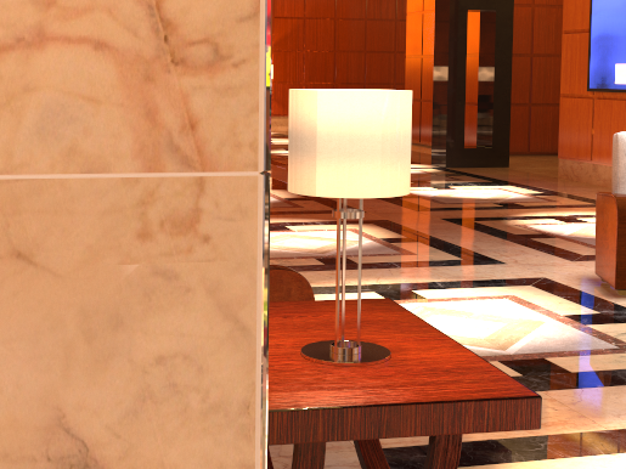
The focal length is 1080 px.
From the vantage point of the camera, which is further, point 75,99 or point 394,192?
point 394,192

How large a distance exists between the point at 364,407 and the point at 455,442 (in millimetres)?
364

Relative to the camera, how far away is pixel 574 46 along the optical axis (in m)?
13.5

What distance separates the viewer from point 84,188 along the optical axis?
48.7 inches

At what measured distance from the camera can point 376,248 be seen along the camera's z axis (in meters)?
8.20

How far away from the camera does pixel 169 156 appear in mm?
1259

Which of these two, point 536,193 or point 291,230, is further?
point 536,193

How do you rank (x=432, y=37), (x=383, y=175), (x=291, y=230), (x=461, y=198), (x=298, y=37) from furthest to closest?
1. (x=298, y=37)
2. (x=432, y=37)
3. (x=461, y=198)
4. (x=291, y=230)
5. (x=383, y=175)

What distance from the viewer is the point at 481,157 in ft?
50.6

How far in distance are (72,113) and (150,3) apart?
157mm

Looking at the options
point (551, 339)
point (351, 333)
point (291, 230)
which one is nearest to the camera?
point (351, 333)

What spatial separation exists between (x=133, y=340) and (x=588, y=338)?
4570 mm

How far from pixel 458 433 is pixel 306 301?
1.15 metres

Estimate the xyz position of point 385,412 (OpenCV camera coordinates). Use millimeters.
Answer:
(171, 419, 2596)

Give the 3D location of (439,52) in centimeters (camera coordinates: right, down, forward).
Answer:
(180, -259, 1533)

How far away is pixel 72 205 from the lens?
1235 mm

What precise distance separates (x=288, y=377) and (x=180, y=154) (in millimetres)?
1607

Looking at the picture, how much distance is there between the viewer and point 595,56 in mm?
12957

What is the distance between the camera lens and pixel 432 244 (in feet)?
27.6

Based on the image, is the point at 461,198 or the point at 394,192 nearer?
the point at 394,192

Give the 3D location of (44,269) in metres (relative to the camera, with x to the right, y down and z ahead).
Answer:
(-0.31, 0.04, 1.23)

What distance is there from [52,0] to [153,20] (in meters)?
0.12

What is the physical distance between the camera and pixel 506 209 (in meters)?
10.7
